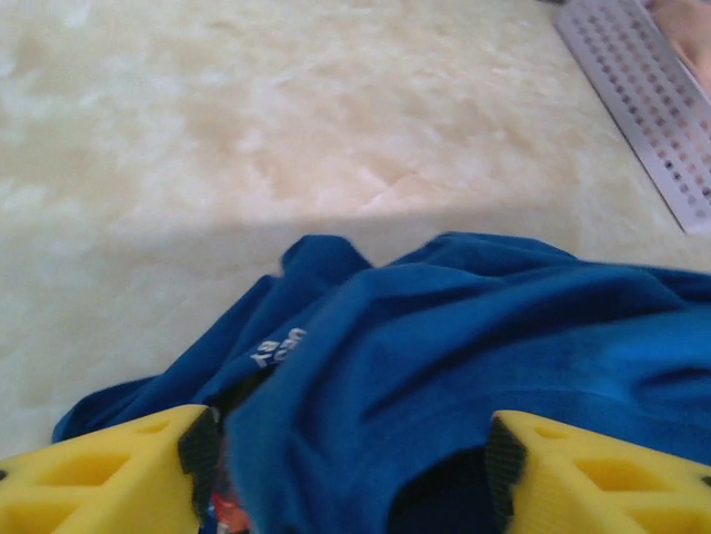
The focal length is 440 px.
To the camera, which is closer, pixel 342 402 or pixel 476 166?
pixel 342 402

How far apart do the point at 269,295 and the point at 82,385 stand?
96 mm

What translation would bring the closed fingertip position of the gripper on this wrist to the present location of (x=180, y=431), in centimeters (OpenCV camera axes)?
(-3.1, -0.5, -1.5)

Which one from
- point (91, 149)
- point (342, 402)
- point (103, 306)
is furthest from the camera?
point (91, 149)

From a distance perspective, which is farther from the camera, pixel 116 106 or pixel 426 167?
pixel 426 167

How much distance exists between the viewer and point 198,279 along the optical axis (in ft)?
0.798

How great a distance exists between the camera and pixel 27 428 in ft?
0.616

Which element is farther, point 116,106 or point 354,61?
point 354,61

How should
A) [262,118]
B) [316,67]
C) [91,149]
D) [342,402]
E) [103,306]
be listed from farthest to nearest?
1. [316,67]
2. [262,118]
3. [91,149]
4. [103,306]
5. [342,402]

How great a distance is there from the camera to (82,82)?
0.265 m

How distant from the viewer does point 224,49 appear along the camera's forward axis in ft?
1.051

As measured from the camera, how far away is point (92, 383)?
0.204 metres

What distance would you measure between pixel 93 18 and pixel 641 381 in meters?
0.363

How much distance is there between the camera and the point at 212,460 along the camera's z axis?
3.73 inches

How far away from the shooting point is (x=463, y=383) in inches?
5.84

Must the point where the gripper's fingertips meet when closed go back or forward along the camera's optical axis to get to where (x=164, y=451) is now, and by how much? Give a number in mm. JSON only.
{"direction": "back", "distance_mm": 22}

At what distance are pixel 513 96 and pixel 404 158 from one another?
18.1 cm

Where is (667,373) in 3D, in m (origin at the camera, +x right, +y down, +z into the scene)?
(0.099, 0.032, 0.133)

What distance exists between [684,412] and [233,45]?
0.343 m

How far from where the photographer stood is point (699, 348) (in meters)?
0.132

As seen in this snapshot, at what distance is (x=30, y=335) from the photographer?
202 millimetres

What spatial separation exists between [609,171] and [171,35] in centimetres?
42.8

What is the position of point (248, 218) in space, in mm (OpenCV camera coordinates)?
(-62, -32, 270)

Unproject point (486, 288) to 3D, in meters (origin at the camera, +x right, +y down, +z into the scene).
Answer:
(0.054, 0.007, 0.171)

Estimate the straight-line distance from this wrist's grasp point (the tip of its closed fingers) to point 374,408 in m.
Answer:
0.056

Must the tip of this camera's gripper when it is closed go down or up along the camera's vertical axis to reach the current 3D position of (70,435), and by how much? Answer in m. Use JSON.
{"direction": "down", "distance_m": 0.035}

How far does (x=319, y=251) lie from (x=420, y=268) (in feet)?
0.268
